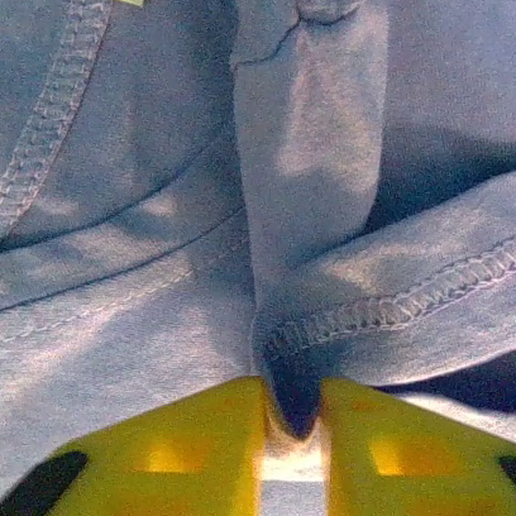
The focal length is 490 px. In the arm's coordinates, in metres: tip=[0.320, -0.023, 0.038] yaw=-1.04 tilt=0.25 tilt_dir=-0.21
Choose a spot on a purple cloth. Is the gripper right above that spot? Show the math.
Purple cloth: at (424, 287)
Spot straight below the gripper: (290, 399)
Error right in the image: about 0.026 m
Error up in the image: about 0.021 m
Image right, in the arm's axes = (cos(yaw), sin(yaw)) = (cos(-1.04), sin(-1.04)) = (0.506, -0.862)
Image up, in the arm's axes = (-sin(yaw), cos(yaw)) = (0.862, 0.506)
Move = error right * image right + error up * image up = 0.026 * (0.506, -0.862) + 0.021 * (0.862, 0.506) = (0.031, -0.012) m
Target = tip + move = (0.320, -0.023) + (0.031, -0.012) = (0.351, -0.035) m
Length of the move = sqrt(0.031^2 + (-0.012)^2) = 0.033 m
Lined up (within 0.02 m)? 0.033 >= 0.02, so no
